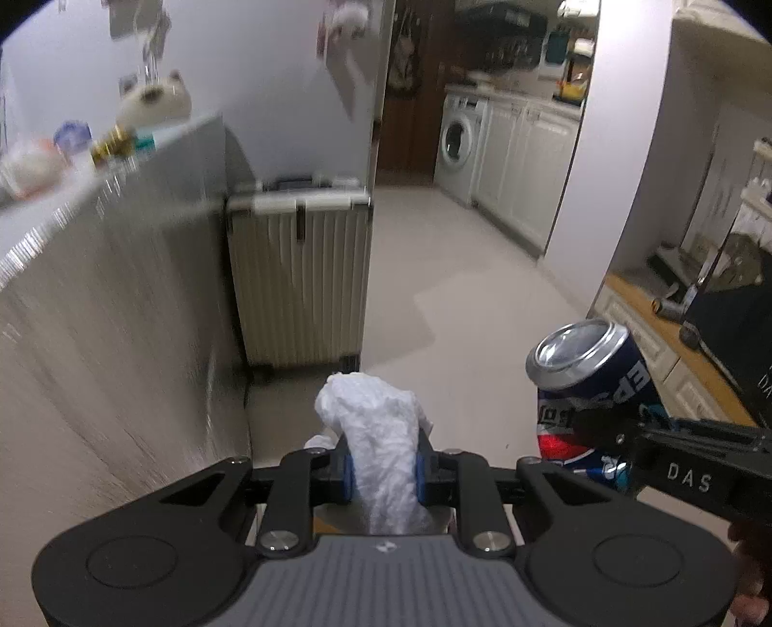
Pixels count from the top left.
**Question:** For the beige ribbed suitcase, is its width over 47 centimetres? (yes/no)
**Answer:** No.

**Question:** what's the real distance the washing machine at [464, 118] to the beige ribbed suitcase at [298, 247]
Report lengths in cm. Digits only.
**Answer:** 214.6

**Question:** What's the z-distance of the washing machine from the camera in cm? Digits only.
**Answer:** 216.4

